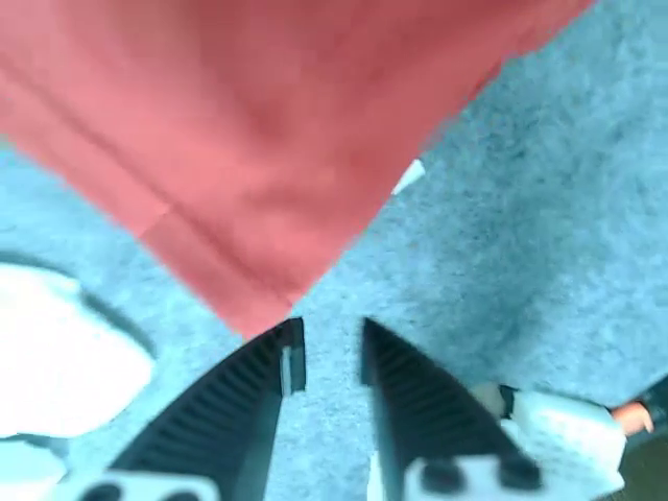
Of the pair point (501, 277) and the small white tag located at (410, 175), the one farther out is point (501, 277).
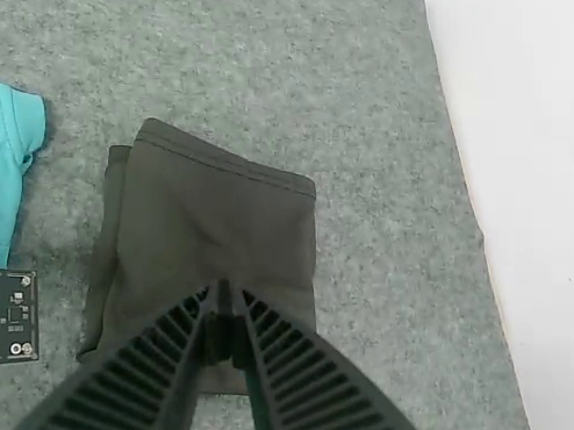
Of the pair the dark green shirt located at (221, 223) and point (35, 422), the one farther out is the dark green shirt located at (221, 223).
